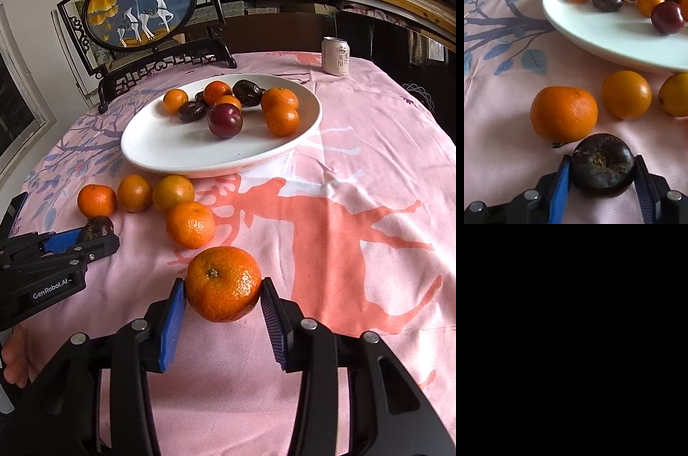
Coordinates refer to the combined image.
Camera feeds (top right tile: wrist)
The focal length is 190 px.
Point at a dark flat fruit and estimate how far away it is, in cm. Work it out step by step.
Position in the image: (602, 168)
Endpoints: (572, 164), (633, 164)
Size in pixels = 633 - 572 = 61 px
Real size ≈ 3.7 cm
Depth = focal length × real size / size in pixels = 190 × 3.7 / 61 = 11.5 cm
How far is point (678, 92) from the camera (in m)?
0.135
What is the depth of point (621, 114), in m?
0.136
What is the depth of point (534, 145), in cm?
13.1
